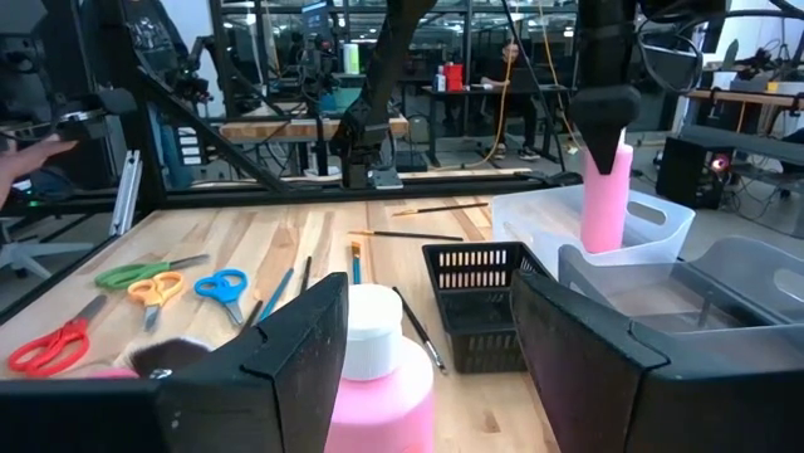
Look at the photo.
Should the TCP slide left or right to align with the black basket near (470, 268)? right
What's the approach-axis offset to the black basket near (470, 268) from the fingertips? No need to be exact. 12 inches
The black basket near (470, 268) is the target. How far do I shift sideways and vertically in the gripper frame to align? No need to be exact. 3 inches right, 6 inches down
